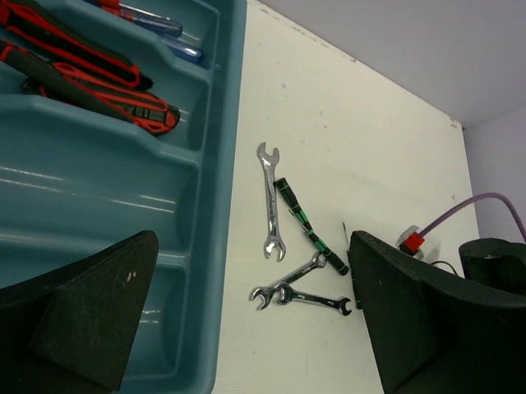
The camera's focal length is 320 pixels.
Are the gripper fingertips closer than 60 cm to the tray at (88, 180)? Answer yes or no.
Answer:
Yes.
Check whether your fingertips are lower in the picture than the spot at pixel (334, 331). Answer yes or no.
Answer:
No.
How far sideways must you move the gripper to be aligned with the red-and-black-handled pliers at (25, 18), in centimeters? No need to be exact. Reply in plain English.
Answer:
22 cm to the left, more or less.
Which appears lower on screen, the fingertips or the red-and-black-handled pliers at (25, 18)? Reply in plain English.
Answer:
The fingertips are lower in the 2D image.
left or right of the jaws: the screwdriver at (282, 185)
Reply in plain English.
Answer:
Right, I think.
